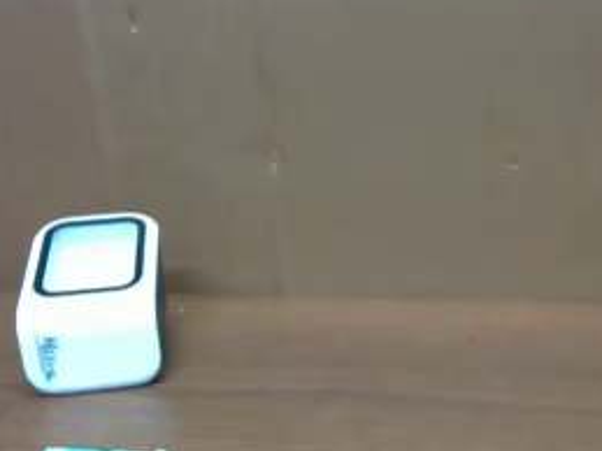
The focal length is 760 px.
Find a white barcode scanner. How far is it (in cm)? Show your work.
Location: (89, 317)
Edges: (19, 304), (163, 304)
Size in the image = 163 - 19 = 144 px
Actual size ≈ 9.3 cm
Distance from the camera = focal length × actual size / size in the image = 760 × 9.3 / 144 = 49.1 cm
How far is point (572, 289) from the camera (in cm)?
61.7
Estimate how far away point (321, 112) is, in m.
0.584
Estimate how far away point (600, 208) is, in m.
0.586
